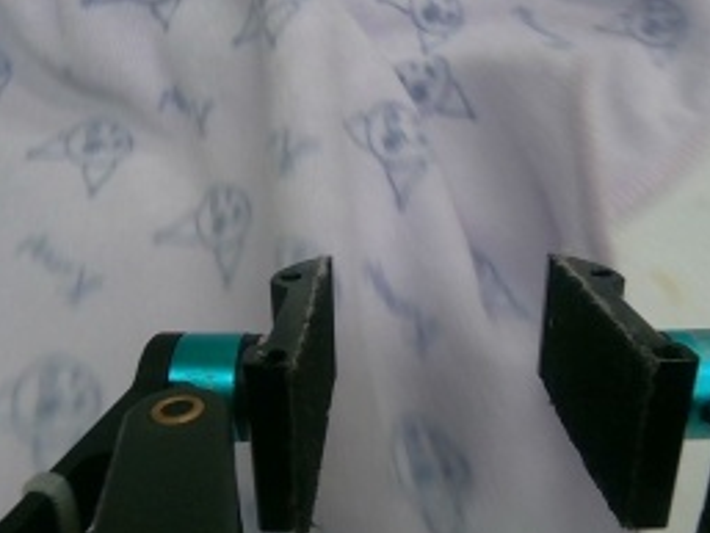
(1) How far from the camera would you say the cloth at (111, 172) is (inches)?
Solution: Roughly 7.1 in.
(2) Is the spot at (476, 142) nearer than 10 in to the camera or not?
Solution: Yes.
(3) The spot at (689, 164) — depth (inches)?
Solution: 7.0 in, roughly.
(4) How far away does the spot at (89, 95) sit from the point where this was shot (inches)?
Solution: It's roughly 7.8 in from the lens.
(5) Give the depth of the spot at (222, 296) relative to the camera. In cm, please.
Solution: Somewhere near 15.4 cm.
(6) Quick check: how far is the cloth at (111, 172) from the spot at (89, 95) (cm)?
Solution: It's about 3.6 cm.
